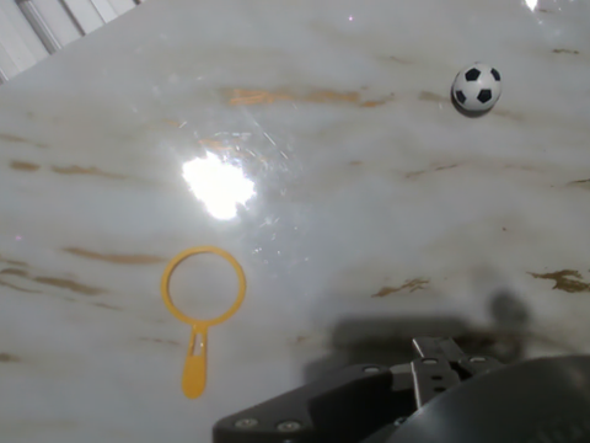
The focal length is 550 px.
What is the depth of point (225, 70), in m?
0.419
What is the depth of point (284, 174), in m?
0.421
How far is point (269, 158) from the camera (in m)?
0.421
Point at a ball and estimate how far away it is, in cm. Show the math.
Location: (476, 81)
Endpoints: (456, 77), (496, 98)
Span in the image = sqrt((496 - 456)^2 + (98 - 77)^2) = 45 px
Physical span ≈ 3.3 cm
Distance = focal length * physical span / span in the image = 550 * 3.3 / 45 = 40.3 cm
